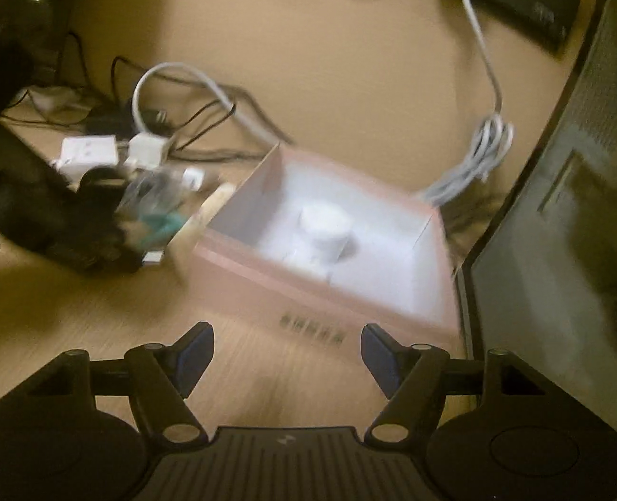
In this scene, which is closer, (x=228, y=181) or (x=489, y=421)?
(x=489, y=421)

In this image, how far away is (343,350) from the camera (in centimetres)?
26.0

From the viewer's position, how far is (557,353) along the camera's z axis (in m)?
0.19

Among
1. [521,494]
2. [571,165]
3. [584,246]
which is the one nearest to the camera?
[521,494]

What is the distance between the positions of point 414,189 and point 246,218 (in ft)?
0.77

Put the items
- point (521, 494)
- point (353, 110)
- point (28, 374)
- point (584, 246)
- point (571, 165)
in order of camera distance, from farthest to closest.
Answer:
1. point (353, 110)
2. point (571, 165)
3. point (584, 246)
4. point (28, 374)
5. point (521, 494)

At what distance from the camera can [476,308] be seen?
0.32 m

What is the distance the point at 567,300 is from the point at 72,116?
0.64m

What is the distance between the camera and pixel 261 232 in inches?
13.68

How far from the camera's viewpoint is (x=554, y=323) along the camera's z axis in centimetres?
20.4

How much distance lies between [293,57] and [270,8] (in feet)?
0.23

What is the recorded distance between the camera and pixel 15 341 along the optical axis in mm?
178

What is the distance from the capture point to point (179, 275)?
11.06 inches

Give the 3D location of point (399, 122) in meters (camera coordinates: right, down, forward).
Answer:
(0.112, -0.154, 0.400)

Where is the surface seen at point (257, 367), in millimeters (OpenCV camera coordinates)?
(-36, 84, 243)

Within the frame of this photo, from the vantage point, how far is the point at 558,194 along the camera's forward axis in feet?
1.03

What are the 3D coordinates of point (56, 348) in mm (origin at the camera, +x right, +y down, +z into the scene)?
(-171, 69, 190)

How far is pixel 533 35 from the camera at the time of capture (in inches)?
11.34

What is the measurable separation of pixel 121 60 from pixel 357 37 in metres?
0.32

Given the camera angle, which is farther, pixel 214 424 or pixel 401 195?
pixel 401 195

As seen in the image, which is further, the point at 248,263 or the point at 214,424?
the point at 248,263

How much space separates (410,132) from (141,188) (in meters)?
0.31

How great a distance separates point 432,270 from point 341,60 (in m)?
0.26
